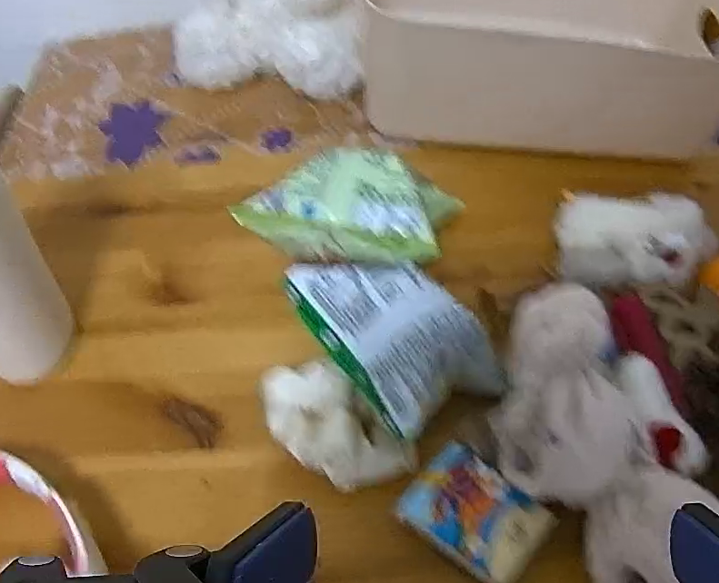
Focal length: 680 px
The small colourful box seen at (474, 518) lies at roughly 333 millimeters from the camera.
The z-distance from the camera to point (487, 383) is 373 millimeters.
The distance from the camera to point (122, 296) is 449 millimeters.
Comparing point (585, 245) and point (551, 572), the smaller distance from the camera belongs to point (551, 572).
